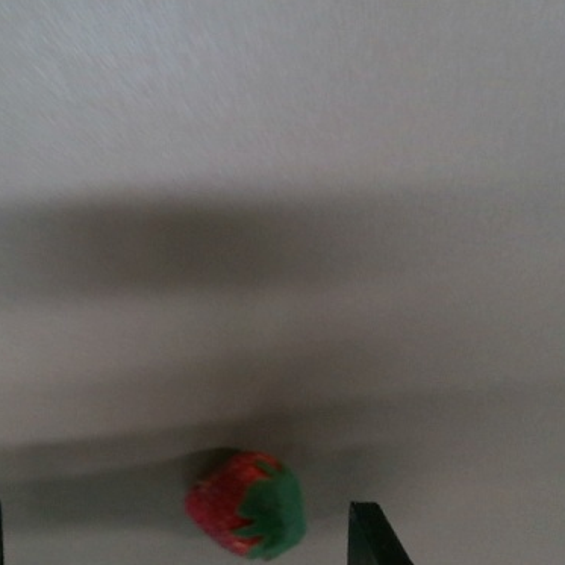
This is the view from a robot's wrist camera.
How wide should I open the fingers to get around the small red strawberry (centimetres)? ~3.1 centimetres.
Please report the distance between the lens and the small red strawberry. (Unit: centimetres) ~16.8 centimetres.
